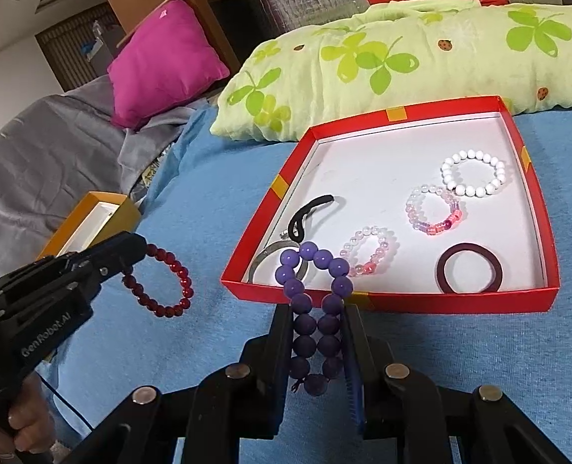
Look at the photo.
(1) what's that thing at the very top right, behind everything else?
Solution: it's a pale yellow pillow or cushion with green leaf or butterfly shapes on it.
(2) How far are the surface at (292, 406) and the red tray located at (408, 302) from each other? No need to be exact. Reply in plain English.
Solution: Estimated: 11 centimetres.
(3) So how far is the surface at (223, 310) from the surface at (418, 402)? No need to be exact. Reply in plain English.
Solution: It's about 24 centimetres.
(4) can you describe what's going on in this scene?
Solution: a black robot gripper is holding up a purple beaded bracelet in front of a red-rimmed white tray. there are several other bracelets and bands in the tray, and another black gripper on the left has a dark red beaded one. behind them are a patterned yellow pillow, a bright pink cushion and some grey fabric.
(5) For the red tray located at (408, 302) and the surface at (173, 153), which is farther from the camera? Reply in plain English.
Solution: The surface at (173, 153), by depth.
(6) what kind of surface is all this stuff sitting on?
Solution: blue fabric, like a bedsheet
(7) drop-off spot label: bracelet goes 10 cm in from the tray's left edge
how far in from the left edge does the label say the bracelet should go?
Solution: 10 cm
